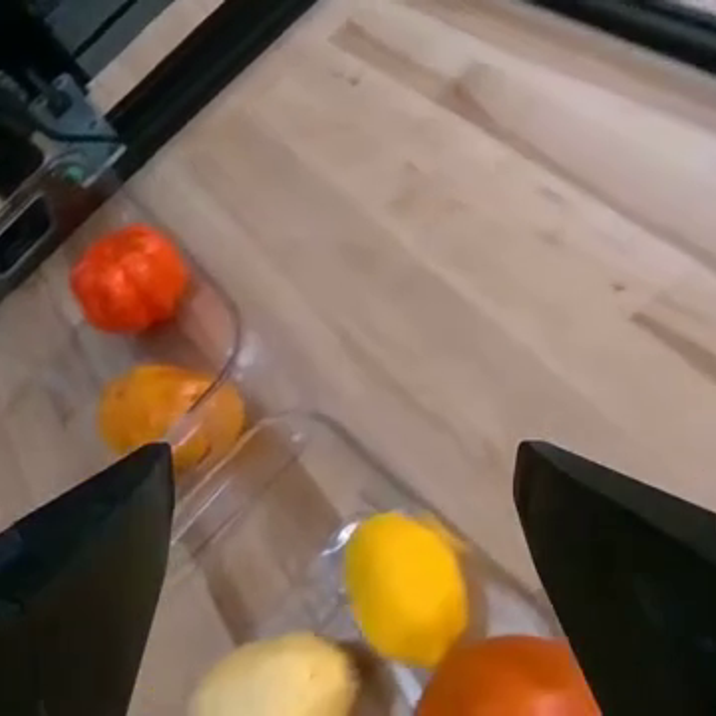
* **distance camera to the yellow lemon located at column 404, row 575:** 27.5 cm
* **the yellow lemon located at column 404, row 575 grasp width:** 5.0 cm
